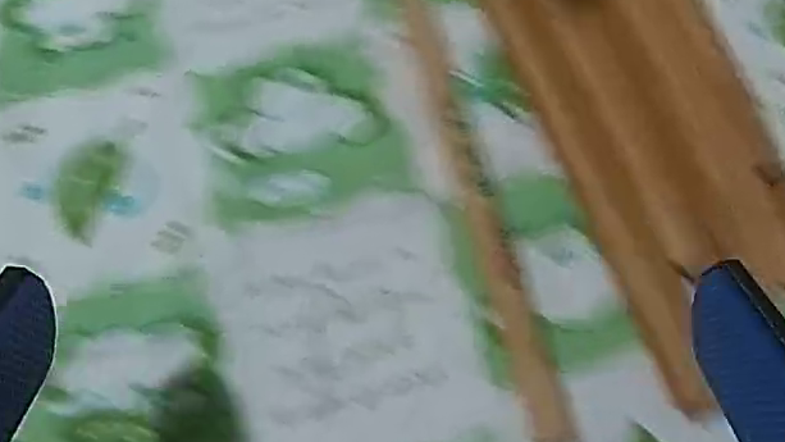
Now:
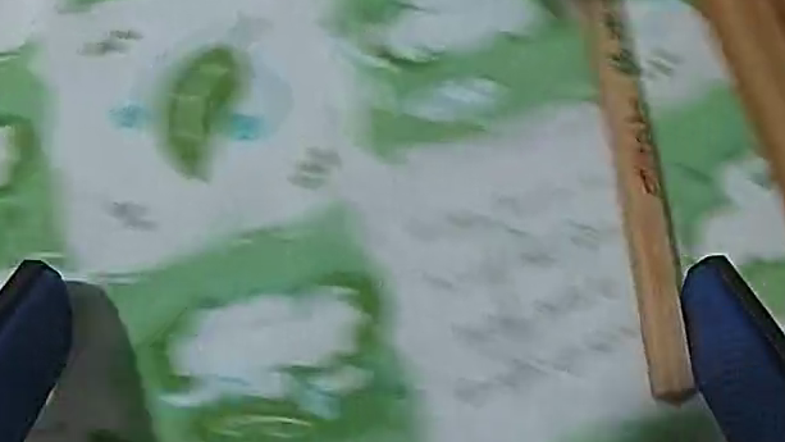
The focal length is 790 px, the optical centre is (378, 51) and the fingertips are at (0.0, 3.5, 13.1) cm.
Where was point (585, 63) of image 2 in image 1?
[404, 159]
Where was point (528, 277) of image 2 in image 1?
[339, 329]
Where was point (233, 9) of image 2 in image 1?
[118, 113]
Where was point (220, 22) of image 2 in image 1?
[108, 122]
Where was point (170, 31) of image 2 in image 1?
[69, 128]
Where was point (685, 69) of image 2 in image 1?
[498, 163]
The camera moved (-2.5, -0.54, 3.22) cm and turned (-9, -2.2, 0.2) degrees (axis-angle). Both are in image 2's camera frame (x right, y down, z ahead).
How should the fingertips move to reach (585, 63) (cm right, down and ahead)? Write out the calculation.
Same point in image 1: (404, 159)
Lens distortion: small
Without the rotation = (404, 159) rotated by (9, 2.2, -0.2) degrees = (434, 34)
Disparity in x = 434 - 585 = -151 px
Pixels from centre = 434 - 378 = 56 px
Depth = (focal length * move right - pixels from centre * move ahead) / disparity = (790 * (-2.5) - 56 * 3.22) / (-151) = (-1975 - 180.32) / (-151) = -2155.32 / (-151) = 14.3 cm
Right of the camera ~ 3.9 cm
Down from the camera ~ 0.2 cm
Offset = (right, down, depth) - fingertips = (3.9, 0.2, 14.3) - (0.0, 3.5, 13.1) = (3.9, -3.3, 1.2) cm
Between the fingers? no
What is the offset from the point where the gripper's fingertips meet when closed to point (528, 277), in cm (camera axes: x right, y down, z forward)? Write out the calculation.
Same point in image 1: (339, 329)
Lens distortion: small
Without the rotation = (339, 329) rotated by (9, 2.2, -0.2) degrees = (371, 196)
Disparity in x = 371 - 528 = -157 px
Pixels from centre = 371 - 378 = -7 px
Depth = (focal length * move right - pixels from centre * move ahead) / disparity = (790 * (-2.5) - (-7) * 3.22) / (-157) = (-1975 - (-22.54)) / (-157) = -1952.46 / (-157) = 12.4 cm
Right of the camera ~ 2.5 cm
Down from the camera ~ 3.7 cm
Offset = (right, down, depth) - fingertips = (2.5, 3.7, 12.4) - (0.0, 3.5, 13.1) = (2.5, 0.2, -0.7) cm
Between the fingers? maybe
